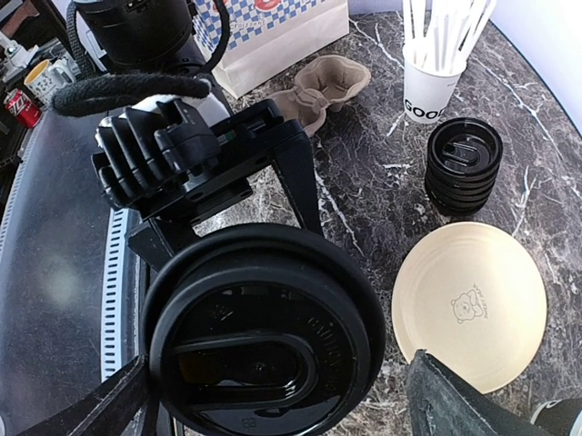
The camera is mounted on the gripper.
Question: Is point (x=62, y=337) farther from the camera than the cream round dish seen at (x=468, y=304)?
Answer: yes

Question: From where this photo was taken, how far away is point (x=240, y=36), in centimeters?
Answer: About 41.9 centimeters.

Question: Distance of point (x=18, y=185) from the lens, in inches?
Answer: 21.8 inches from the camera.

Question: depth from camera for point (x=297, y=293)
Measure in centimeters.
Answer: Somewhere near 8.7 centimeters.

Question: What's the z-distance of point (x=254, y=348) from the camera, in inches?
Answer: About 3.6 inches.

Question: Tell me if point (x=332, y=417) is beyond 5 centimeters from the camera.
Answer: yes

